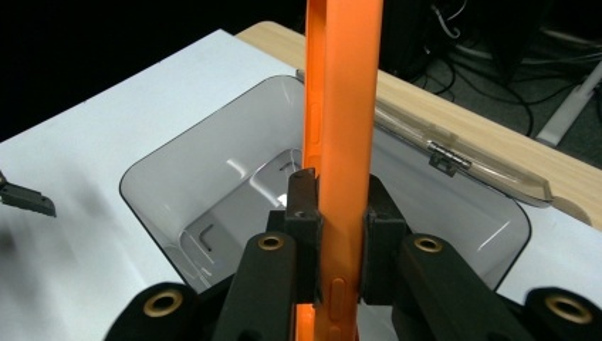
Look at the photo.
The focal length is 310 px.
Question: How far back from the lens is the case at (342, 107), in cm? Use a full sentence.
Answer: The case at (342, 107) sits 7.2 centimetres from the camera.

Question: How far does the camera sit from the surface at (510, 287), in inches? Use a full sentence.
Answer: Relative to the camera, the surface at (510, 287) sits at a depth of 9.6 inches.

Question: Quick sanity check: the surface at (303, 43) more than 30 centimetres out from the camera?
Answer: Yes.

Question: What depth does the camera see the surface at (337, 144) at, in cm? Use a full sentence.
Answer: In this image, the depth of the surface at (337, 144) is roughly 7.4 centimetres.

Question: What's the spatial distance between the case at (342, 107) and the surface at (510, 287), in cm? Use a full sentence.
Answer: The direct distance between the case at (342, 107) and the surface at (510, 287) works out to 25.9 centimetres.

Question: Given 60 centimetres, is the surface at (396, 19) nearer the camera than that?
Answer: No.

